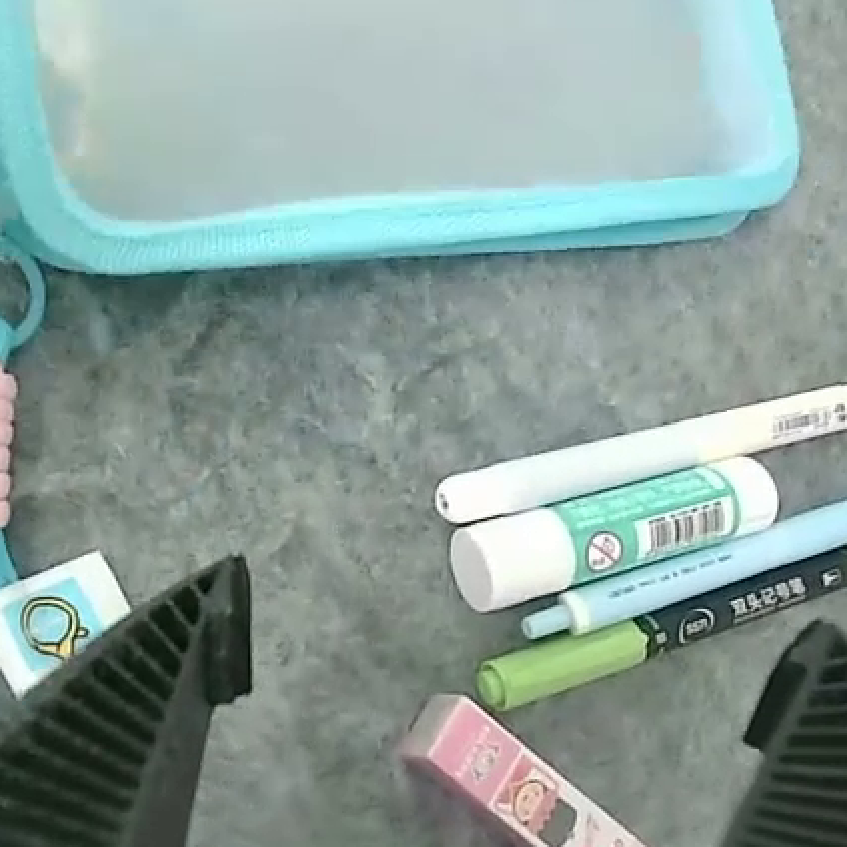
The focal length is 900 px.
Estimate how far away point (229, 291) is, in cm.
20.9
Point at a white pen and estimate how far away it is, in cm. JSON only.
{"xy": [661, 451], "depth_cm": 22.4}
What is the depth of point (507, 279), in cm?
23.1
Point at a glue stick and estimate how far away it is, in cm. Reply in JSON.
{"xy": [611, 531], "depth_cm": 20.7}
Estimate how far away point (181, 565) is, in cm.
19.3
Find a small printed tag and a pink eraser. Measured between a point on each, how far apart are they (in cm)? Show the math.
Small printed tag: at (53, 627), depth ≈ 18.1 cm
Pink eraser: at (521, 807), depth ≈ 19.0 cm
Offset in the image plane ≈ 10.3 cm
Depth offset = 19.0 − 18.1 = 0.9 cm
Straight-line distance = √(offset in the image plane² + depth offset²) = √(10.3² + 0.9²) = 10.3 cm
